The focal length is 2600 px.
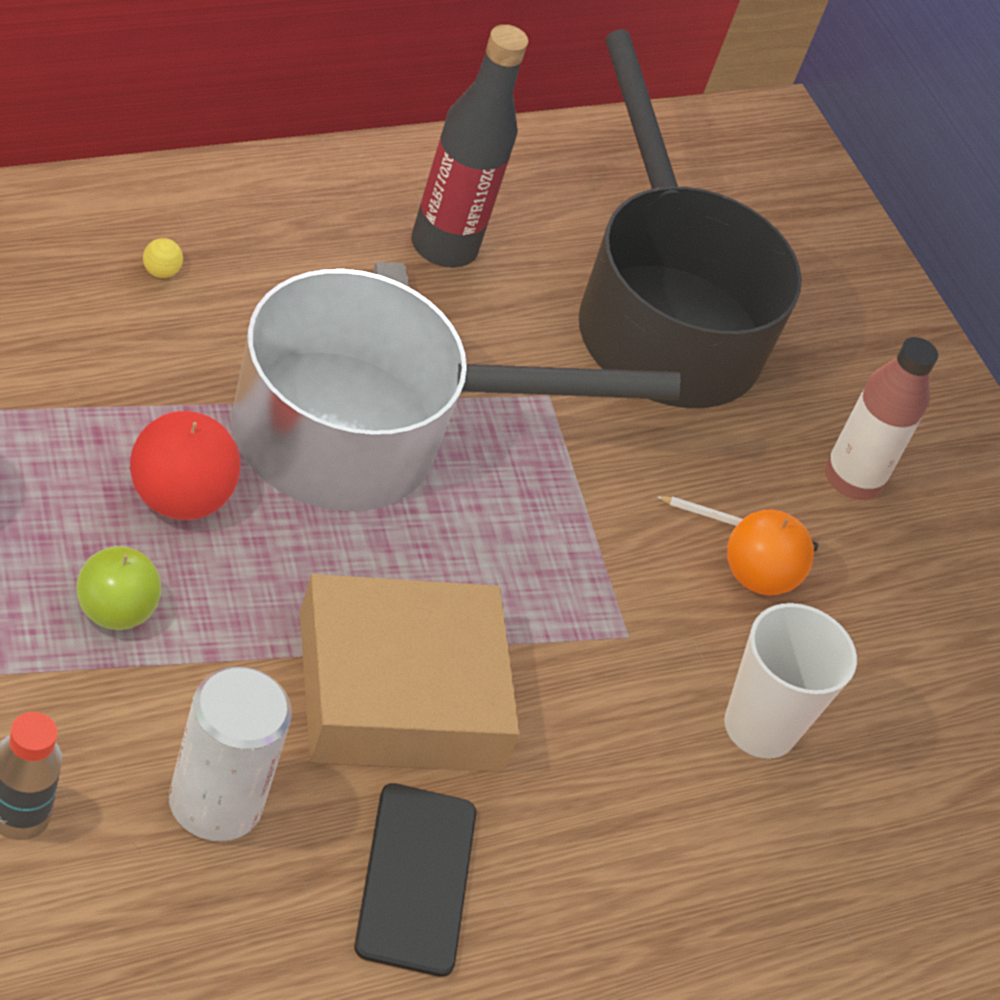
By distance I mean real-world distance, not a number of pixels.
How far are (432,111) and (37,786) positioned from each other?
104.6 cm

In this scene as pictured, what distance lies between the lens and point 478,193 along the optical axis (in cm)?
214.7

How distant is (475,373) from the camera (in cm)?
200.3

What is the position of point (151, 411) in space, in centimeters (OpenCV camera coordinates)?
(-27.2, -6.9, 202.7)

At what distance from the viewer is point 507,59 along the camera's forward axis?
2.056 metres

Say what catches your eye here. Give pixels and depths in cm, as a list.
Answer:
- bottle (882, 422): 208.2 cm
- box (407, 674): 186.1 cm

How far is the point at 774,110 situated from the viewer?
8.045 feet

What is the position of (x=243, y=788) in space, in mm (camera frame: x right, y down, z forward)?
(-172, 193, 1741)

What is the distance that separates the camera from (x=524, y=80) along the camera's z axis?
2.570 m

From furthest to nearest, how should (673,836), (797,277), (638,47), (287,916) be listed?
(638,47), (797,277), (673,836), (287,916)

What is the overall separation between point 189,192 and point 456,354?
0.320 m

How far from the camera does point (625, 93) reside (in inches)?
88.48

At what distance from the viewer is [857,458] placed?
2118 mm

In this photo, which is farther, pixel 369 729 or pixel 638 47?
pixel 638 47

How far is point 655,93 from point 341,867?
1126 mm

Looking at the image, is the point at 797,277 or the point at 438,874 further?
the point at 797,277

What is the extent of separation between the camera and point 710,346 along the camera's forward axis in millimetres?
2111

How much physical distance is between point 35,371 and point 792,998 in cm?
75.2
